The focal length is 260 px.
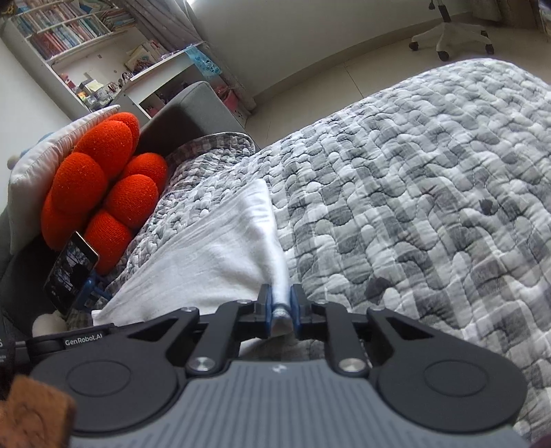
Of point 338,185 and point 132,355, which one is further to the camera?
point 338,185

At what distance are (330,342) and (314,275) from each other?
102mm

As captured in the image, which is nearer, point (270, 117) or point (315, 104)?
point (315, 104)

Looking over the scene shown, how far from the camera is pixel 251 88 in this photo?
1.86 metres

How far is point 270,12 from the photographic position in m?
1.36

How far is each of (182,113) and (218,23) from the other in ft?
5.20

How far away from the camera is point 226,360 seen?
60 mm

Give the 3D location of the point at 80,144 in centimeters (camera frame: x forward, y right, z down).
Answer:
(39.4, -40.8, -17.5)

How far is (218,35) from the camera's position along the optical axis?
1.51m

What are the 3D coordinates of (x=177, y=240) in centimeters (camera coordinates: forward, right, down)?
(28.3, -11.5, 1.4)

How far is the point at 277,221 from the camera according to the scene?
22.6 centimetres

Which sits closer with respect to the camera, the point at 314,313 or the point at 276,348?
the point at 314,313

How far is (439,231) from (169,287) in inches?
9.54

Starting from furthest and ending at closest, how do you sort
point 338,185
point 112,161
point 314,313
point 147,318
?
point 112,161 → point 147,318 → point 338,185 → point 314,313

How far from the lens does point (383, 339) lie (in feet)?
0.22

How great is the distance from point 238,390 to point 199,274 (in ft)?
0.63

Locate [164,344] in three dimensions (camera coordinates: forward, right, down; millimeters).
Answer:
(63, -32, 33)

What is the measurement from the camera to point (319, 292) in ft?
0.52

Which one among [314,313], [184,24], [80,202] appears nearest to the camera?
[314,313]

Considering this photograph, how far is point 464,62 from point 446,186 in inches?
9.58

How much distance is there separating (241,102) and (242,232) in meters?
1.90

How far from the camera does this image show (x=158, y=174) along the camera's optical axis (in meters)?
0.51

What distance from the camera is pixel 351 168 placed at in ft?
0.69
